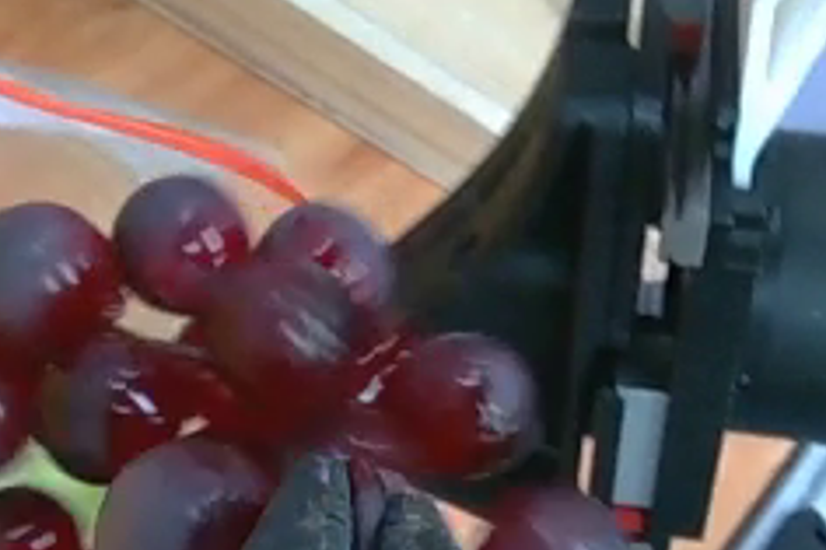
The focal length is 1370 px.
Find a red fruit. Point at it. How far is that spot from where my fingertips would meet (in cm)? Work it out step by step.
Where the fingertips would meet: pixel (364, 501), depth: about 14.9 cm
Red fruit: pixel (183, 229), depth: about 20.0 cm
Ahead = object depth - fingertip depth = 20.0 - 14.9 = 5.1 cm
Right of the fingertips: about -2.7 cm
Down from the fingertips: about -3.3 cm
Total distance = sqrt(ahead^2 + right^2 + down^2) = sqrt(5.1^2 + (-2.7)^2 + (-3.3)^2) = 6.6 cm
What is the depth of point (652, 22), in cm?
22.8
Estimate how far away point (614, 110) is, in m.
0.212
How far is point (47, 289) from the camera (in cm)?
20.0
